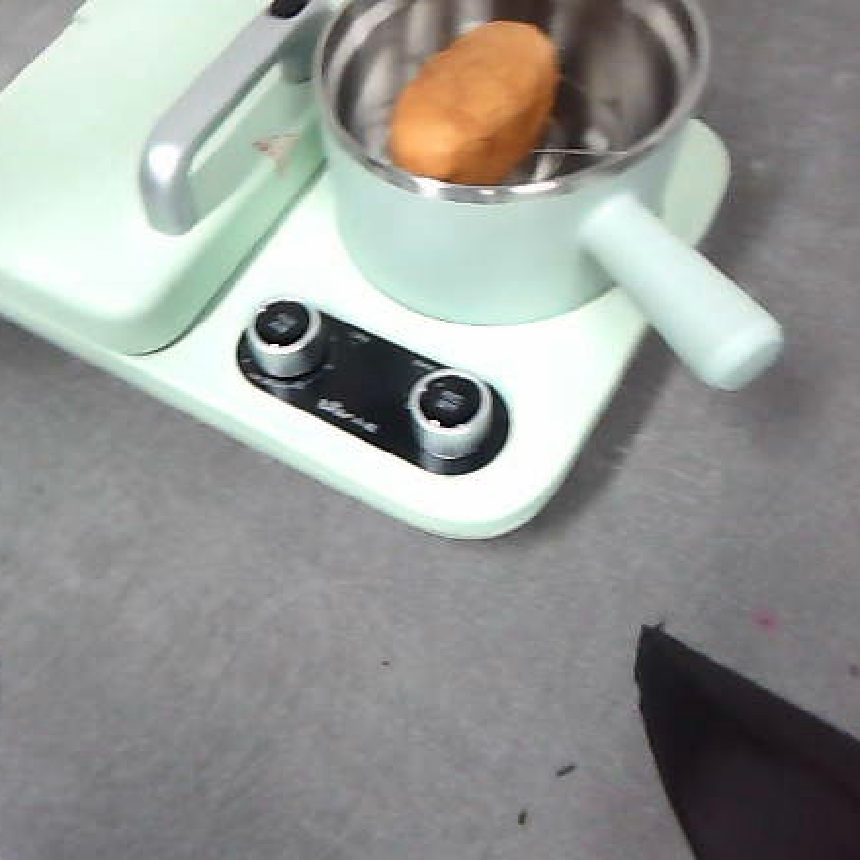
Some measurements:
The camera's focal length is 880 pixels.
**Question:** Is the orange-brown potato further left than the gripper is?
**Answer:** no

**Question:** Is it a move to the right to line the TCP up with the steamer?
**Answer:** yes

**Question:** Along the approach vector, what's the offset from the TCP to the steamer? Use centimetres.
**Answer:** 25.3

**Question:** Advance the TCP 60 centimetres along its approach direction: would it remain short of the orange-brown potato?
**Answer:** no

